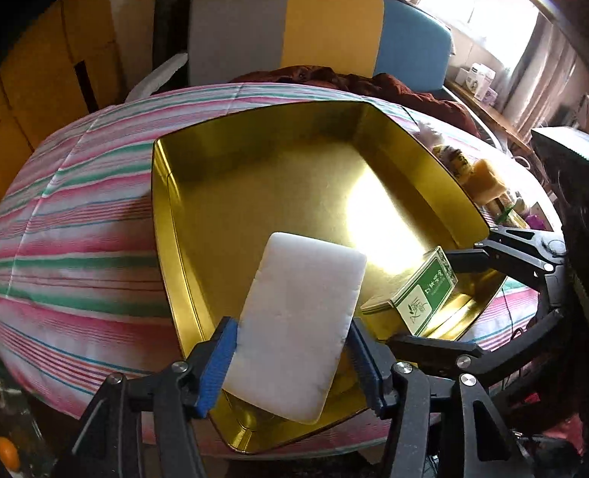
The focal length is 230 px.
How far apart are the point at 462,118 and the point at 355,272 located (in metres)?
0.679

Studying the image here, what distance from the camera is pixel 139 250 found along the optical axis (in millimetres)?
183

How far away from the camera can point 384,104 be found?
1.316 feet

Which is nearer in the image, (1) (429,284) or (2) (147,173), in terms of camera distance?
(1) (429,284)

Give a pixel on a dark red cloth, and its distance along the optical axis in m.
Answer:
(406, 94), 0.574 m

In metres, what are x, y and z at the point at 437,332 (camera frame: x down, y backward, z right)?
(0.077, -0.161, 0.125)

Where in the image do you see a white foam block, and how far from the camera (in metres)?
(300, 317), 0.110 metres

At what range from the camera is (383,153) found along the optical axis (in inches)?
11.03

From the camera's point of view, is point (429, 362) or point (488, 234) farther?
point (488, 234)

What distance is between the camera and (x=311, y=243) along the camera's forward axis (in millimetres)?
126

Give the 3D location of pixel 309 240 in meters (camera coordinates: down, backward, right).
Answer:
(0.001, -0.128, 0.008)

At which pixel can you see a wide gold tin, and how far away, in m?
(262,173), 0.242 m

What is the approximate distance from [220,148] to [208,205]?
76mm

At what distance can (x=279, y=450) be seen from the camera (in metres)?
0.116

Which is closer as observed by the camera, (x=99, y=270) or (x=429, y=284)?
(x=429, y=284)

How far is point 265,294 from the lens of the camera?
118mm

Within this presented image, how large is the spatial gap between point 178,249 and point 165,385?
0.474ft

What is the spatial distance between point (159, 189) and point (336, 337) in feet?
0.586

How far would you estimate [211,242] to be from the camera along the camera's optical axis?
19.4 cm

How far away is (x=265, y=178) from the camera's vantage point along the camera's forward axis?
23.8 cm
